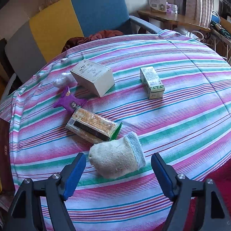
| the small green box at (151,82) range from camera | 200 millimeters |
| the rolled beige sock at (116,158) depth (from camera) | 133 millimeters |
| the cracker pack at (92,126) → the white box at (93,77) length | 98 millimeters |
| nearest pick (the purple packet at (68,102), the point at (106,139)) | The point at (106,139) |
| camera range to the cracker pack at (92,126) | 192 millimeters |
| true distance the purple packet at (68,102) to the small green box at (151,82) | 174 millimeters |
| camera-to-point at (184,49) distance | 296 millimeters |
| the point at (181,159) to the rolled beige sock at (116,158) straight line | 114 millimeters |
